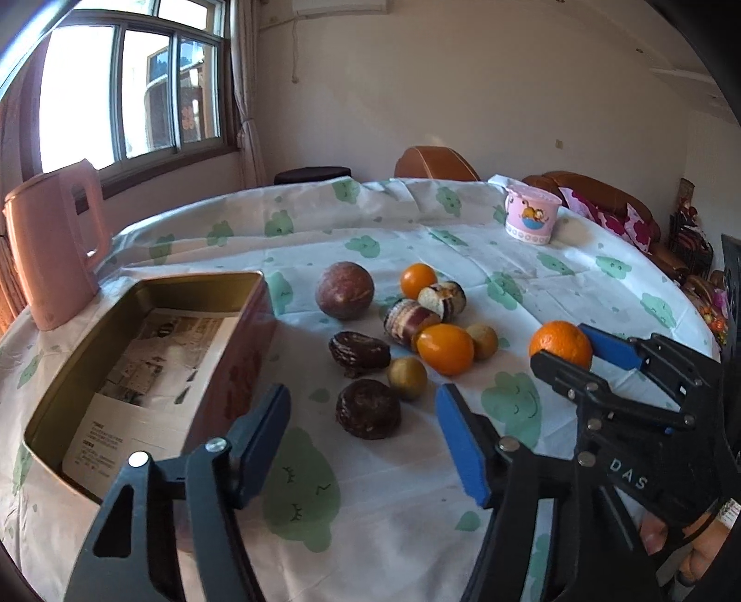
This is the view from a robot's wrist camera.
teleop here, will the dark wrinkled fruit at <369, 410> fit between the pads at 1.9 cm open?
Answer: no
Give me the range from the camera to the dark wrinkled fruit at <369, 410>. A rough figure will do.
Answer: 6 in
